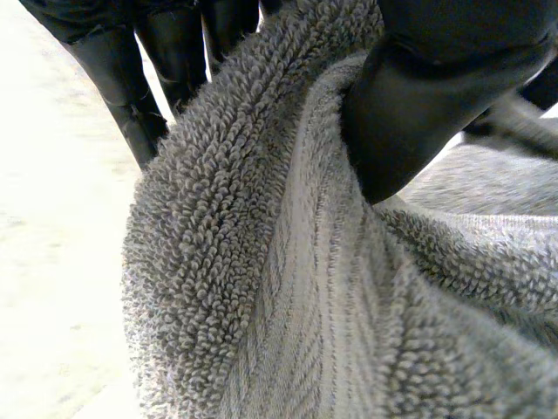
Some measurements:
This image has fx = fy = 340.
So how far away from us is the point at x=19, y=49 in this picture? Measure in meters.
0.475
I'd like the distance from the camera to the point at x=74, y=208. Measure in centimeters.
49.8
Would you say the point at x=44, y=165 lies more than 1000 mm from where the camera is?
no
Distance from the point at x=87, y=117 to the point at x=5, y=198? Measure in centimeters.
15.8
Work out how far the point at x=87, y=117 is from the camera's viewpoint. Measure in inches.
20.2
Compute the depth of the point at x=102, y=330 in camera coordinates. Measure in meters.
0.506
